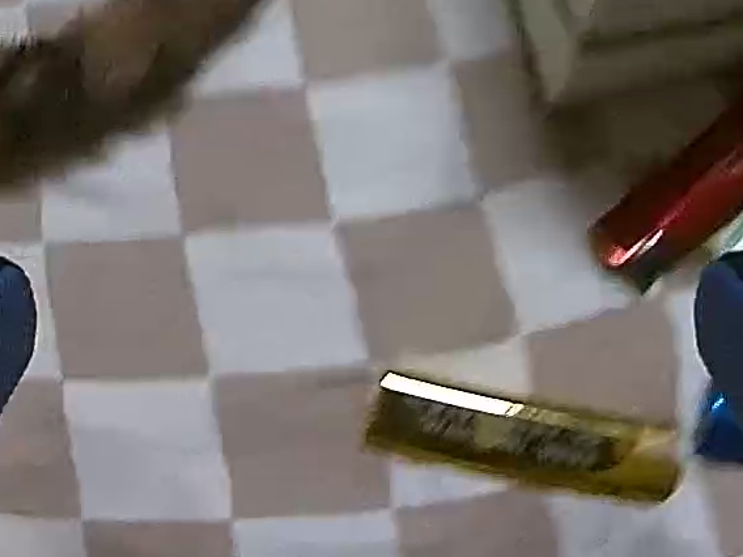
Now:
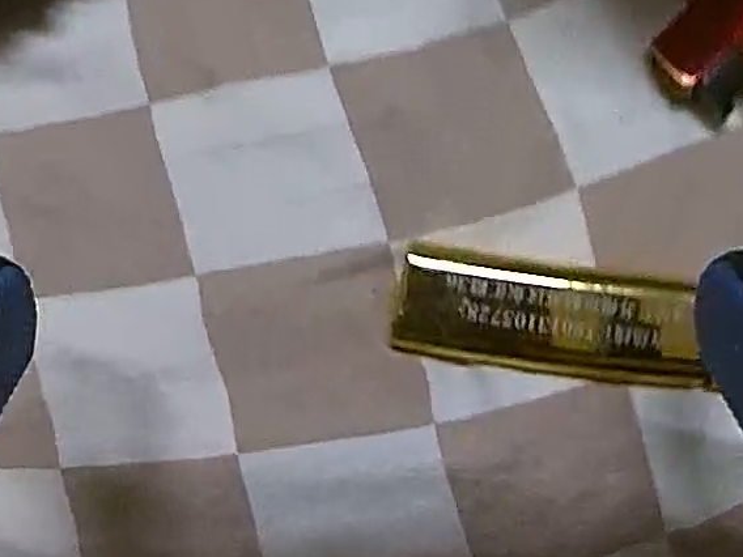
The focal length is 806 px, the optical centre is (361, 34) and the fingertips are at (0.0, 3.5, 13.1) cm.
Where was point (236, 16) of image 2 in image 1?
[259, 170]
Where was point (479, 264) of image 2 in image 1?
[441, 386]
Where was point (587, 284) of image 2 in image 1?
[524, 407]
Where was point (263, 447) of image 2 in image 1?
[253, 516]
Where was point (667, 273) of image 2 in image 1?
[587, 405]
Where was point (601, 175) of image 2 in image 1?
[541, 326]
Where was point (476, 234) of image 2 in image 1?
[439, 364]
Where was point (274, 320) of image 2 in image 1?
[271, 417]
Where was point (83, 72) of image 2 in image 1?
[128, 200]
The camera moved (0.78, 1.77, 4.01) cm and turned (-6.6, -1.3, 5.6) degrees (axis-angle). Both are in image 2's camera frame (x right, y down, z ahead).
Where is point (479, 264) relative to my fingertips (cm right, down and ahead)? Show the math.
Match in image 1: (441, 386)
Lens distortion: too large to triangulate
Estimated depth ≈ 14.5 cm
Right of the camera ≈ 2.2 cm
Down from the camera ≈ 4.3 cm
From the fingertips = (right, down, depth) - fingertips = (2.2, 4.3, 14.5) - (0.0, 3.5, 13.1) = (2.2, 0.8, 1.4) cm
Between the fingers? maybe
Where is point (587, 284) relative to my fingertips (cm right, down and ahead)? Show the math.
Match in image 1: (524, 407)
Lens distortion: too large to triangulate
Estimated depth ≈ 14.2 cm
Right of the camera ≈ 4.3 cm
Down from the camera ≈ 4.7 cm
From the fingertips = (right, down, depth) - fingertips = (4.3, 4.7, 14.2) - (0.0, 3.5, 13.1) = (4.3, 1.2, 1.1) cm
Between the fingers? maybe
